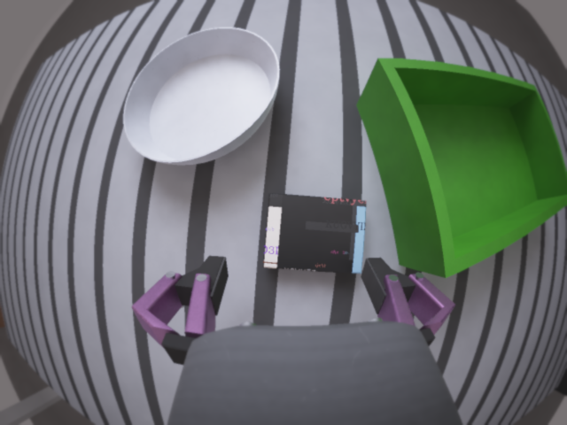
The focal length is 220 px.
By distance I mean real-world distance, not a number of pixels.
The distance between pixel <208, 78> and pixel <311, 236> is 152mm.
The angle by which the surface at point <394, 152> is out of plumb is 0 deg.
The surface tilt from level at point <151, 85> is 71 deg.
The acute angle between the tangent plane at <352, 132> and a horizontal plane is 0 deg.
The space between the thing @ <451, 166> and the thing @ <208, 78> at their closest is 58mm.
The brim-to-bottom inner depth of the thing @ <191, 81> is 26mm.
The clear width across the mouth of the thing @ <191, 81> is 121mm.
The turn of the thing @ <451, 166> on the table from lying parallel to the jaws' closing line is 13 deg.
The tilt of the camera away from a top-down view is 6 deg.
